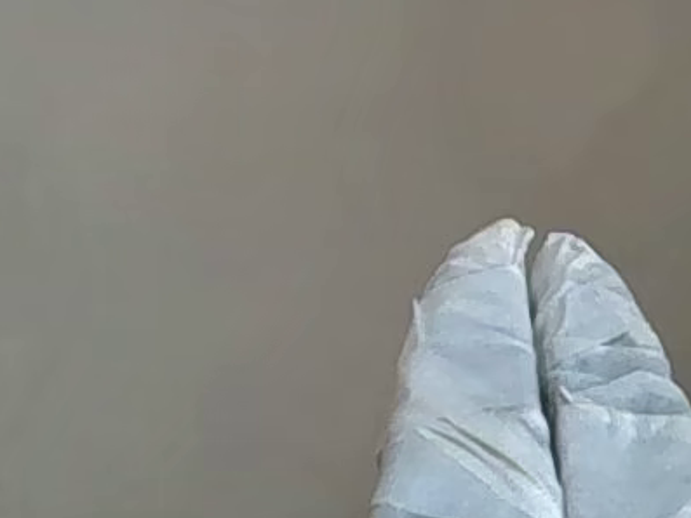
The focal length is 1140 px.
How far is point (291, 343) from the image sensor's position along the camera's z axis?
422 millimetres

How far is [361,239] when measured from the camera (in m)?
0.398

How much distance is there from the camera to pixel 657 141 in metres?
0.420

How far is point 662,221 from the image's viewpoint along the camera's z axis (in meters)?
0.450

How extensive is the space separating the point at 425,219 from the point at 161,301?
0.314ft

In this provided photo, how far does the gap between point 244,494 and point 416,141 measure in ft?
0.592

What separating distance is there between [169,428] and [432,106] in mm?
162

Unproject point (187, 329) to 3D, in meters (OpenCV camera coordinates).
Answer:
(-0.056, 0.025, 0.404)

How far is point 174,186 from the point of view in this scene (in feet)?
1.182

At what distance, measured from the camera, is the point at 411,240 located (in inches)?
16.02

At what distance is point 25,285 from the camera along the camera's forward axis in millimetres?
372

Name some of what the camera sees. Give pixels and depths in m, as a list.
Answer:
- plain beige cabinet panel [9, 129]: 0.332 m

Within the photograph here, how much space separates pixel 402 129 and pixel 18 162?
11.9 cm

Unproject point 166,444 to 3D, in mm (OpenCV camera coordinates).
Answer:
(-69, 72, 443)

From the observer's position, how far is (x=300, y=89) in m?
0.350
